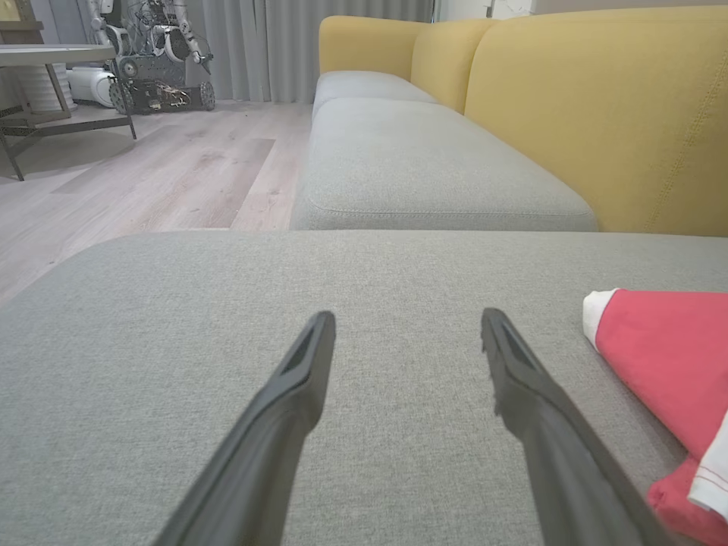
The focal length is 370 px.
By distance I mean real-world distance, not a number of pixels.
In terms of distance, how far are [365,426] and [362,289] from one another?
137 millimetres

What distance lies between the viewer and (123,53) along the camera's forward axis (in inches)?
115.15

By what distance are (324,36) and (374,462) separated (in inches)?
115.55

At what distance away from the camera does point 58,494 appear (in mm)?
188

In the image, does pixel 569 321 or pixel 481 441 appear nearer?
pixel 481 441

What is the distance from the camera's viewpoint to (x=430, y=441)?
0.669 ft

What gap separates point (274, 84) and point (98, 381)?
3656 mm

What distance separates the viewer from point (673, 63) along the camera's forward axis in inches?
21.14

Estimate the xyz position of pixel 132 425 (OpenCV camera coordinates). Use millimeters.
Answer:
(-133, 88, 220)

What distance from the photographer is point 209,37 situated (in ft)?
10.468

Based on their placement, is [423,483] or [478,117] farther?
[478,117]

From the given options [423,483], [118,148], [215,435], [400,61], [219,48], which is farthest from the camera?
[219,48]

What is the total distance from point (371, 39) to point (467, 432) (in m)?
2.840

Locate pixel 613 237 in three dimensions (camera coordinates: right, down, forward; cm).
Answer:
(32.3, -4.7, 44.6)

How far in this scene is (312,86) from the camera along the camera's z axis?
3.426 meters

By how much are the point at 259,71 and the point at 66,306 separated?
3.558m

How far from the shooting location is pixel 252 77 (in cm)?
336.8

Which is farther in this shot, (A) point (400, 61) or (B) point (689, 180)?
(A) point (400, 61)

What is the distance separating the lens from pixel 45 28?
284.3cm

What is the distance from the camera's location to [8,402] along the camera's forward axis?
240 millimetres

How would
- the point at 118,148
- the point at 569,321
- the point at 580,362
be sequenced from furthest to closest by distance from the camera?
the point at 118,148 > the point at 569,321 > the point at 580,362

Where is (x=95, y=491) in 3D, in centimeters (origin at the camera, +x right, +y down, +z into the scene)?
(-13.4, 10.9, 18.9)

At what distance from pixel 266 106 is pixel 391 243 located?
323.9 centimetres
